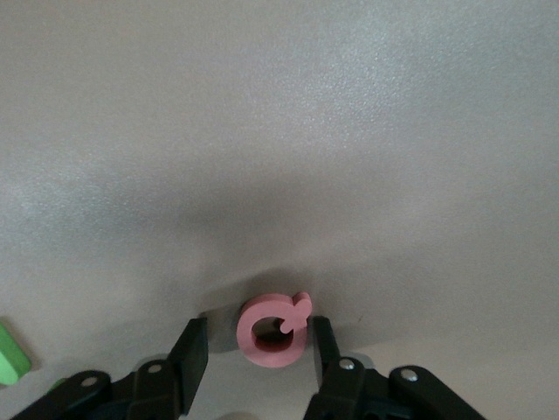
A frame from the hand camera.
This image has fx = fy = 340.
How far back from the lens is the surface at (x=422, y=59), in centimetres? 13.4
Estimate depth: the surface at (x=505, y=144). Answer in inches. 5.5
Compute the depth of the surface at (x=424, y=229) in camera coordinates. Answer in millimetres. 147
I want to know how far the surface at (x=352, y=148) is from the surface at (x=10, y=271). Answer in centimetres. 16.3
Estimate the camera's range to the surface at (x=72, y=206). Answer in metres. 0.147
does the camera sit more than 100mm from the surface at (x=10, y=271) Yes
